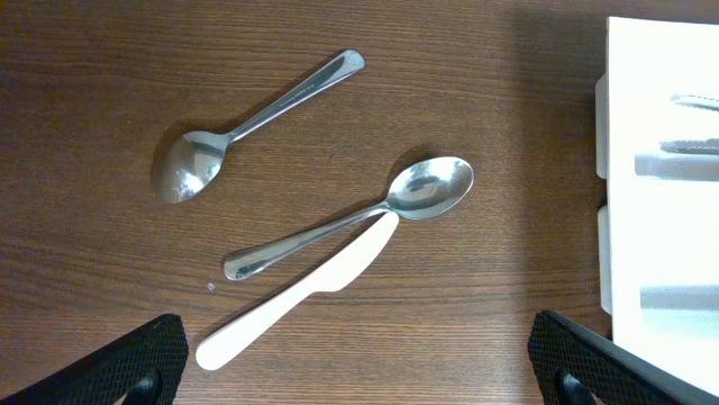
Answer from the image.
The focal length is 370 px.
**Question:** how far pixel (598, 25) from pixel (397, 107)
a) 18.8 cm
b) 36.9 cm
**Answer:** a

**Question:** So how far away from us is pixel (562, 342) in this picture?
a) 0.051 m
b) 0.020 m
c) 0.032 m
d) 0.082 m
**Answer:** d

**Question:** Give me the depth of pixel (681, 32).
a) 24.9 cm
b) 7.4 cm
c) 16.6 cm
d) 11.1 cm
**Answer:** a

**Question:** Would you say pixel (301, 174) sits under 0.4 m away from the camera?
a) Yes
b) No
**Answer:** a

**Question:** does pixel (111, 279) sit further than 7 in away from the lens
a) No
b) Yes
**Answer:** b

